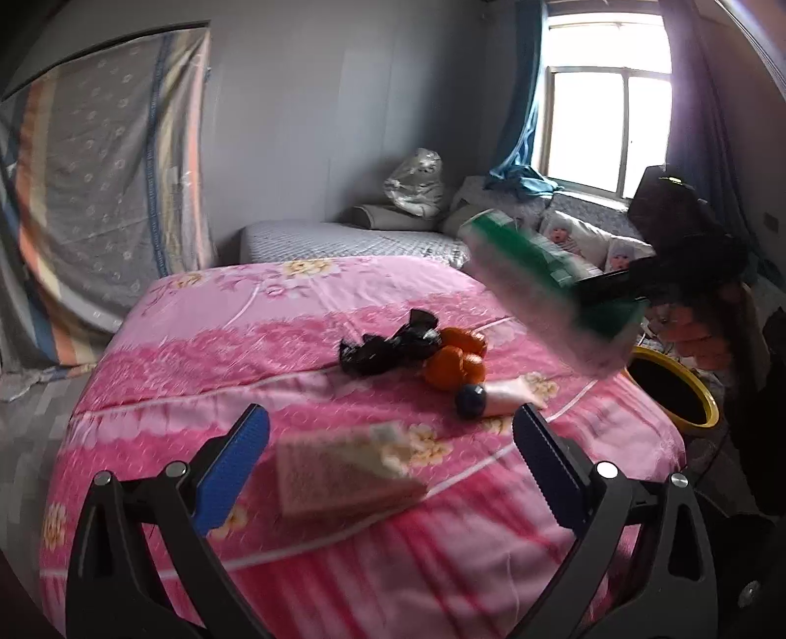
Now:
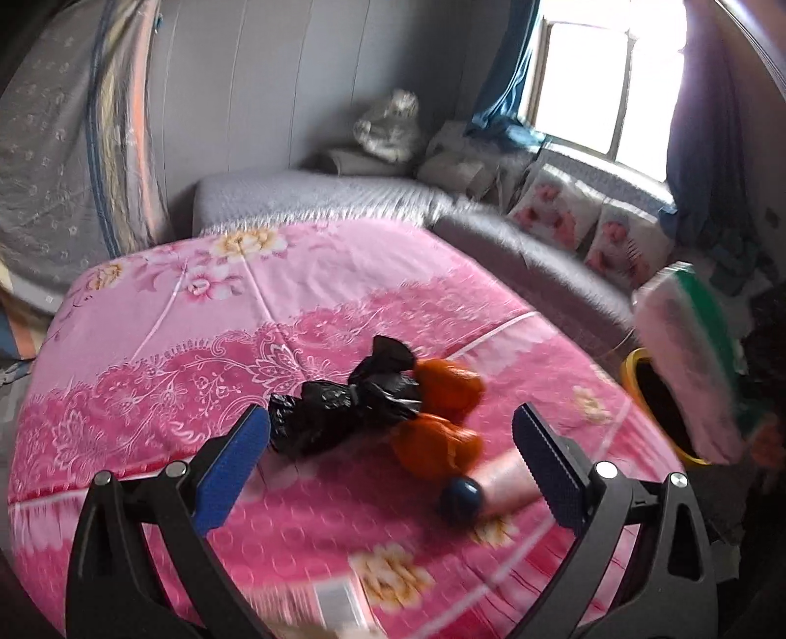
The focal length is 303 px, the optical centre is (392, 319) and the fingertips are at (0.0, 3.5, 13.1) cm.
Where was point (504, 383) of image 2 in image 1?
[504, 350]
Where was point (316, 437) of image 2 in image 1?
[371, 360]
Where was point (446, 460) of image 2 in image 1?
[459, 370]
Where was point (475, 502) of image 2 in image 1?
[480, 399]
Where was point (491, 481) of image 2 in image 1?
[493, 390]
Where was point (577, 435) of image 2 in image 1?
[563, 383]
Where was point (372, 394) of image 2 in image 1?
[410, 336]
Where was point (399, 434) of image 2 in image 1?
[428, 364]
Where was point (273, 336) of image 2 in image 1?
[338, 318]
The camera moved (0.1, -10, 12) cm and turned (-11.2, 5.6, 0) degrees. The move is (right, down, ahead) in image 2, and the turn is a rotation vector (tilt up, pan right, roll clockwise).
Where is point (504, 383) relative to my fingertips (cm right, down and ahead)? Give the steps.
In image 1: (504, 350)
Lens distortion: small
Corrected for the turn = (504, 350) rotated by (11.2, -5.6, 0) degrees = (471, 290)
Disparity in y = 290 - 383 = -93 px
Pixels from centre = 290 - 319 = -29 px
Depth = (focal length · move down - pixels from centre · move ahead) / disparity = (303 · (-10) - (-29) · 12) / (-93) = (-3030 - (-348)) / (-93) = -2682 / (-93) = 28.8 cm
Right of the camera ≈ 11.3 cm
Down from the camera ≈ 6.5 cm
Offset = (right, down, depth) - fingertips = (11.3, 6.5, 28.8) - (0.0, 3.5, 13.1) = (11.3, 3.0, 15.7) cm
Would the fingertips close on that exact spot? no
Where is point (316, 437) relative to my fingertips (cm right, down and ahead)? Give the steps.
In image 1: (371, 360)
Lens distortion: small
Corrected for the turn = (371, 360) rotated by (11.2, -5.6, 0) degrees = (341, 301)
Disparity in y = 301 - 437 = -136 px
Pixels from centre = 301 - 319 = -18 px
Depth = (focal length · move down - pixels from centre · move ahead) / disparity = (303 · (-10) - (-18) · 12) / (-136) = (-3030 - (-216)) / (-136) = -2814 / (-136) = 20.7 cm
Right of the camera ≈ -5.7 cm
Down from the camera ≈ 8.7 cm
Offset = (right, down, depth) - fingertips = (-5.7, 8.7, 20.7) - (0.0, 3.5, 13.1) = (-5.7, 5.2, 7.6) cm
Would the fingertips close on that exact spot? no
